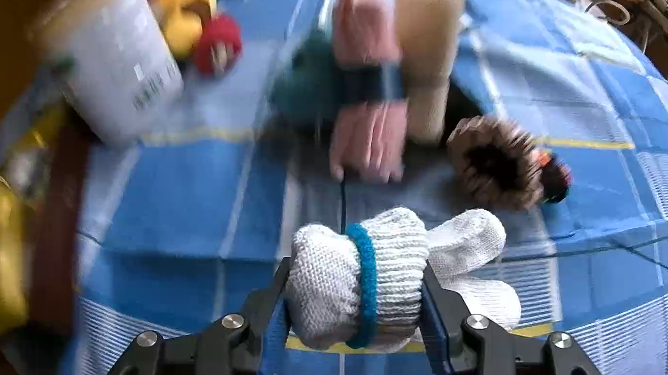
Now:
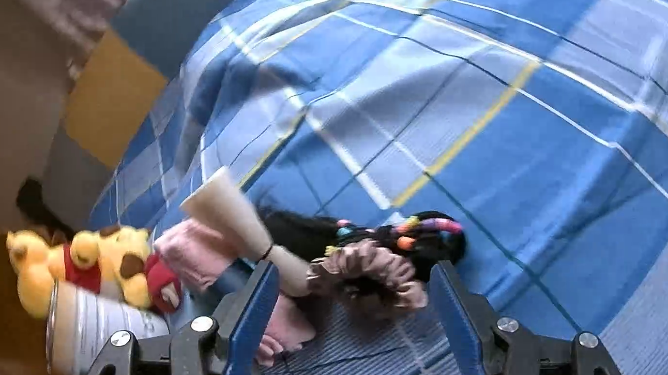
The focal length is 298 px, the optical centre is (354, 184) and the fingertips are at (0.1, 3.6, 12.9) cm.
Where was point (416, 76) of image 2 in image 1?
[565, 82]
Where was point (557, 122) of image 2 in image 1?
[628, 185]
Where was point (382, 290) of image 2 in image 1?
[511, 179]
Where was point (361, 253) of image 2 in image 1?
[527, 141]
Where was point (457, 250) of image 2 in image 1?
[558, 195]
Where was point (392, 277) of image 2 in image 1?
[529, 175]
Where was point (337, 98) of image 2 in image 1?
[501, 43]
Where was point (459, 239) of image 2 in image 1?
[564, 188]
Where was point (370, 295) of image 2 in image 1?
[485, 178]
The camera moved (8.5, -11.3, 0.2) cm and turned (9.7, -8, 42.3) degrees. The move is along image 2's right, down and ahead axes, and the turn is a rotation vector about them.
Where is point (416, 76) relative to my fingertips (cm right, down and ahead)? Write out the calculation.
Match in image 1: (565, 82)
Lens distortion: too large to triangulate
Depth by eye ~ 24.6 cm
Right of the camera ~ 5.5 cm
Down from the camera ~ -9.6 cm
Offset = (right, down, depth) - fingertips = (5.5, -9.6, 24.6) - (0.1, 3.6, 12.9) = (5.4, -13.2, 11.7) cm
If I closed now, would that point be between the fingertips? no
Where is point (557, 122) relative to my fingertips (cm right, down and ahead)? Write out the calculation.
Match in image 1: (628, 185)
Lens distortion: too large to triangulate
Depth by eye ~ 16.5 cm
Right of the camera ~ 13.9 cm
Down from the camera ~ -4.3 cm
Offset = (right, down, depth) - fingertips = (13.9, -4.3, 16.5) - (0.1, 3.6, 12.9) = (13.8, -7.9, 3.6) cm
If I closed now, would that point be between the fingertips? no
